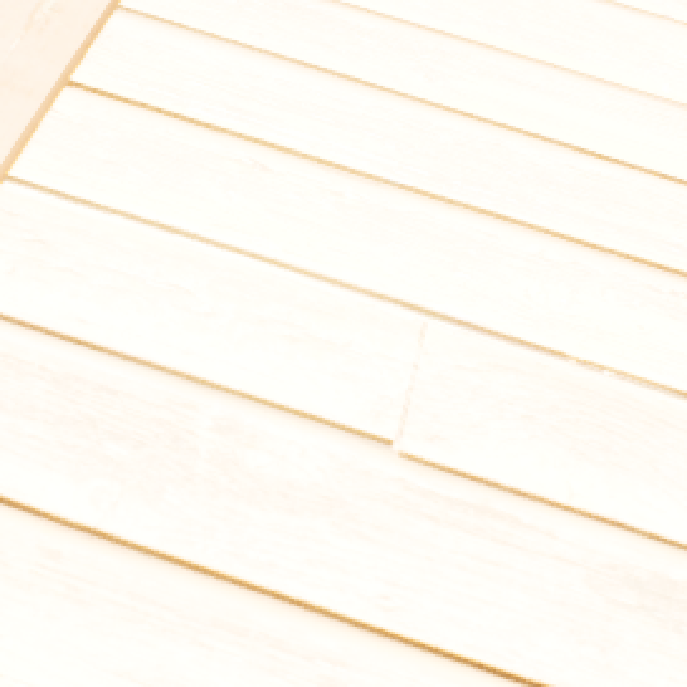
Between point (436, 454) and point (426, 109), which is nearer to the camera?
point (436, 454)

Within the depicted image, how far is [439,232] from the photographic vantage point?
0.97 meters

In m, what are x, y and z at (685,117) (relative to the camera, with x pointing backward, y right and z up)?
(-1.13, 0.47, 0.32)

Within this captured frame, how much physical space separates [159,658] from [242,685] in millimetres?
75

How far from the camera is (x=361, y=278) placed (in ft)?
3.02

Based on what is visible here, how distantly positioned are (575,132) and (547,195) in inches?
4.9

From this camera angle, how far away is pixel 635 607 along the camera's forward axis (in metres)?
0.81

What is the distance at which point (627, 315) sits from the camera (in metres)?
0.96

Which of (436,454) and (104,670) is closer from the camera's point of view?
(104,670)

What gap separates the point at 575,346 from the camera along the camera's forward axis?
933mm

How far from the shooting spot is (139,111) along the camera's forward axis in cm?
97

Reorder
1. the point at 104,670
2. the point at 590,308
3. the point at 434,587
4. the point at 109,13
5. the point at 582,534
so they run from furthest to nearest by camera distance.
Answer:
the point at 109,13 > the point at 590,308 > the point at 582,534 > the point at 434,587 > the point at 104,670

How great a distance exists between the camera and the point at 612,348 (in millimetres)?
940

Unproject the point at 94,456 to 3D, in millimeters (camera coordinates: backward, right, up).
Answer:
(-776, -243, -107)

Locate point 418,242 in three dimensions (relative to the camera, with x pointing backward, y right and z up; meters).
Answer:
(-0.96, 0.09, 0.12)

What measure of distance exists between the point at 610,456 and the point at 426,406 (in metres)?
0.20

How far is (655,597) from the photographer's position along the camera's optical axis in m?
0.82

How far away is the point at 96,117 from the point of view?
957mm

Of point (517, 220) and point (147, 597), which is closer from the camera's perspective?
point (147, 597)

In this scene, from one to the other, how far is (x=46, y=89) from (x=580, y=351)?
699 millimetres

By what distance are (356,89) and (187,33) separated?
24cm

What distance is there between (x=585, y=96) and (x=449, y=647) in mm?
751

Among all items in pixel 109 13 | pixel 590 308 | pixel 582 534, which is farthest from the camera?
pixel 109 13
